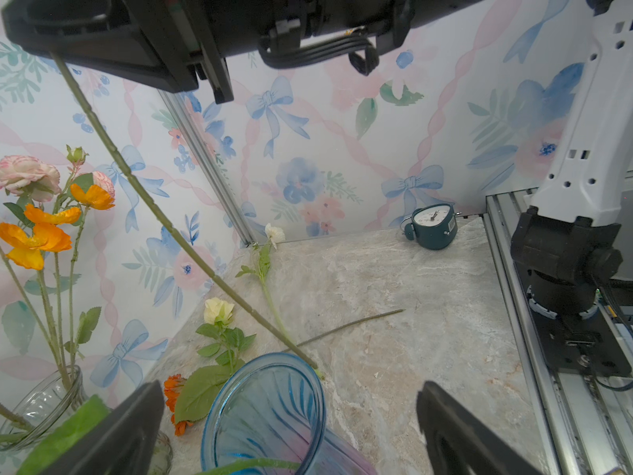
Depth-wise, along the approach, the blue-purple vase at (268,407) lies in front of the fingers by 3.4 inches.
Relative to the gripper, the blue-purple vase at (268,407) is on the left.
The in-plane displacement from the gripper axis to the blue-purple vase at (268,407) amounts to 0.7 inches to the left and 5.6 inches down.
